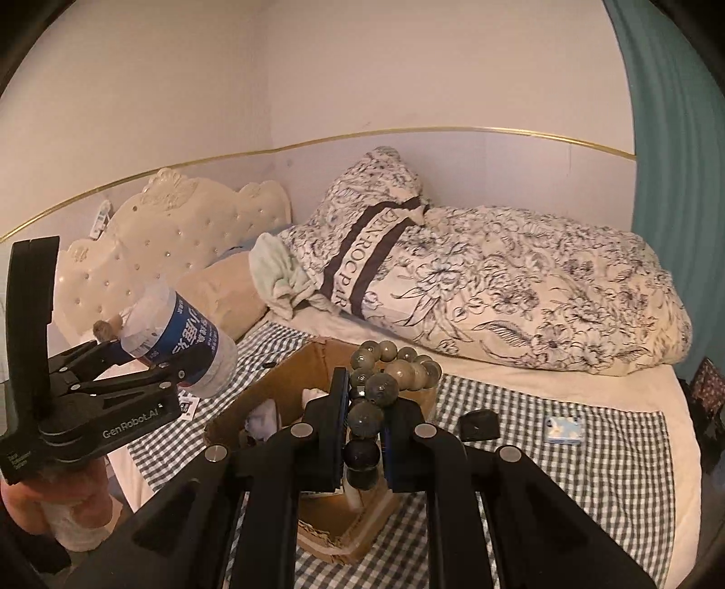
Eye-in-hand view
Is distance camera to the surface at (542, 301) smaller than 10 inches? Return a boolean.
false
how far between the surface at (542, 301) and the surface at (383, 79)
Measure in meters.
1.295 meters
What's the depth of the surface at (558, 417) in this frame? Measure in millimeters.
385 millimeters
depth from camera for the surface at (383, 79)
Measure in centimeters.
108.1 centimeters
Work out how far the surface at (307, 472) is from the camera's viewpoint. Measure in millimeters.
62 millimeters
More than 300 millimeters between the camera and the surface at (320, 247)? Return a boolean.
true
